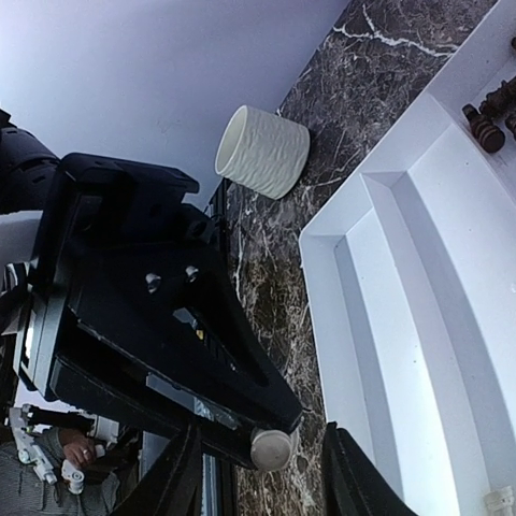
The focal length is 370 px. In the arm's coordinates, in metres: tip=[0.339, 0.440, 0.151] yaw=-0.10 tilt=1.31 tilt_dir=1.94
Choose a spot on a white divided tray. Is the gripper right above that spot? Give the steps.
White divided tray: at (460, 271)
Going straight down, the gripper lands at: (289, 446)
Error right in the image: about 0.005 m
Error up in the image: about 0.096 m
Image right, in the arm's axes = (cos(yaw), sin(yaw)) = (cos(-0.10), sin(-0.10)) = (0.995, -0.100)
Image up, in the arm's axes = (-sin(yaw), cos(yaw)) = (0.100, 0.995)
Move = error right * image right + error up * image up = 0.005 * (0.995, -0.100) + 0.096 * (0.100, 0.995) = (0.015, 0.095) m
New position = tip + move = (0.339, 0.440) + (0.015, 0.095) = (0.354, 0.535) m
Length of the move = sqrt(0.015^2 + 0.095^2) = 0.096 m
Lined up (within 0.02 m)? 0.096 >= 0.02, so no
